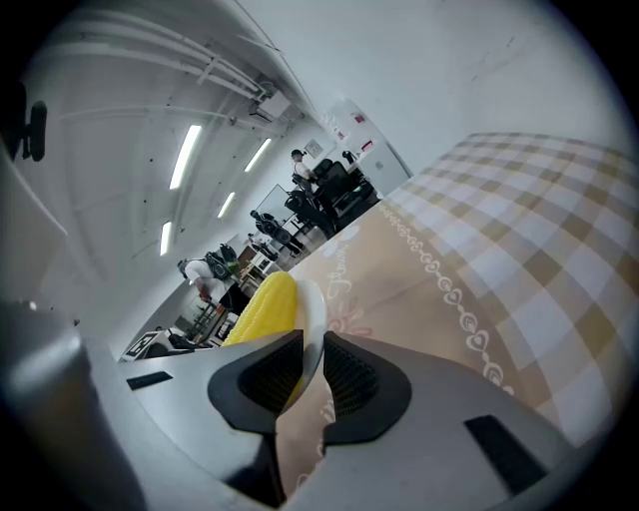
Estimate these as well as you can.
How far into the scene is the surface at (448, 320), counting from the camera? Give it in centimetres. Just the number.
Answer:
10.5
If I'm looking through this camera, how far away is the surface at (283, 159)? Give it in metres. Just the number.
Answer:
4.364
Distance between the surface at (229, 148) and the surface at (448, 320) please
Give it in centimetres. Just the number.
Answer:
474.0
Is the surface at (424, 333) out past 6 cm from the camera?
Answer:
yes
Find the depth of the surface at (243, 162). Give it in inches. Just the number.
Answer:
158.0
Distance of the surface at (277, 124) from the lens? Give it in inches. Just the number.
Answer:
133.7
